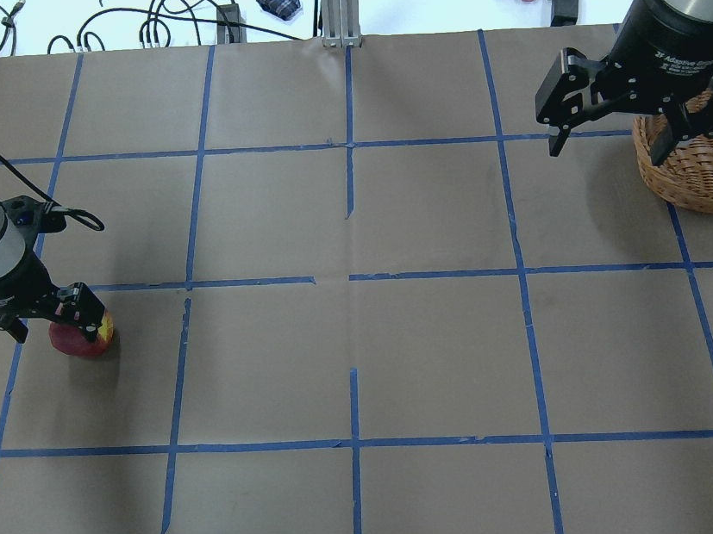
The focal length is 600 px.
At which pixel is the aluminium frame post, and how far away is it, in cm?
(340, 12), 99.9 cm
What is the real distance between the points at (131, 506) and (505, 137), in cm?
77.7
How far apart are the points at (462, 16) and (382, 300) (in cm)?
66.9
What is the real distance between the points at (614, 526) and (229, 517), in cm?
47.2
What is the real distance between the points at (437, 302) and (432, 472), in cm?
23.6
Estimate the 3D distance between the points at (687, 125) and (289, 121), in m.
0.651
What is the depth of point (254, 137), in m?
0.997
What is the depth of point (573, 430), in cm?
77.6
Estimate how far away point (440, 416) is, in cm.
79.4
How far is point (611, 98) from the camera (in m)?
0.474
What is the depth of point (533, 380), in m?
0.806
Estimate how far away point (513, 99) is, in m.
0.998
